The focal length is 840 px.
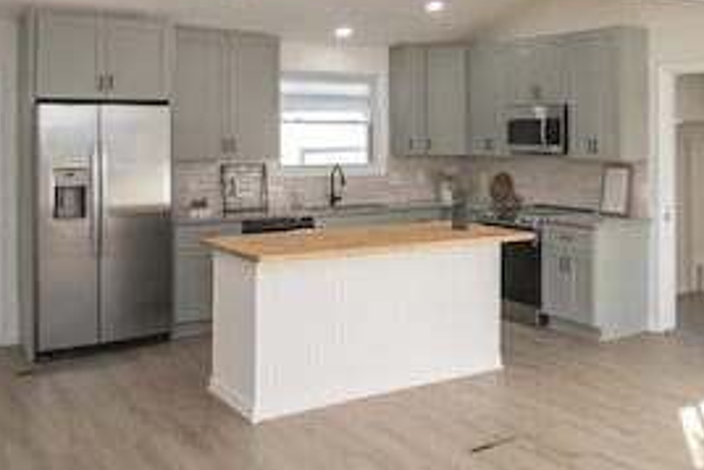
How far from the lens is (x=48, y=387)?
18.6 ft

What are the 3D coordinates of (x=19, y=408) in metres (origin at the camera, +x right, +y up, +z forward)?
(-1.78, -0.91, 5.30)

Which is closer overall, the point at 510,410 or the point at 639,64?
the point at 510,410

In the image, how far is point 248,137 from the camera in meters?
7.00

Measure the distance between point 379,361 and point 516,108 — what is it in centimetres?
279

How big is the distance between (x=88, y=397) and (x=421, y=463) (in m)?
2.22

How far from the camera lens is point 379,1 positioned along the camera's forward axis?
6.63 metres

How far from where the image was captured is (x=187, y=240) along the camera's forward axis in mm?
6689

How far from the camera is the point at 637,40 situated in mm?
5969

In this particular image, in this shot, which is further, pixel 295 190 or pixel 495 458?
pixel 295 190

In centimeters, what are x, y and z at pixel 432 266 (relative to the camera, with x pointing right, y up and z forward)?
(51, -19, 527)

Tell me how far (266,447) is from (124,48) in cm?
318

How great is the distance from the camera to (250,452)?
173 inches

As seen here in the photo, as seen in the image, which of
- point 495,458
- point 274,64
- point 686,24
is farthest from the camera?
point 274,64

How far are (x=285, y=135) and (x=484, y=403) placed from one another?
3.52m

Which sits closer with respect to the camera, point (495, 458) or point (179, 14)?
point (495, 458)

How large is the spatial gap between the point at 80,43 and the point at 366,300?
2760 mm

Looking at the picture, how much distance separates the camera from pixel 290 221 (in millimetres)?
6871

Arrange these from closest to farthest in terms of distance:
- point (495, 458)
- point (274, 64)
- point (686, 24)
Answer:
point (495, 458) → point (686, 24) → point (274, 64)

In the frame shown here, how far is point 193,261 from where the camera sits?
21.9 feet

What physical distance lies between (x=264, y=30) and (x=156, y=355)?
2.69m

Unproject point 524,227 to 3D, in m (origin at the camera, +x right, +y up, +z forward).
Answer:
(1.38, 0.06, 6.62)

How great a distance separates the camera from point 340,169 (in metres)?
7.72
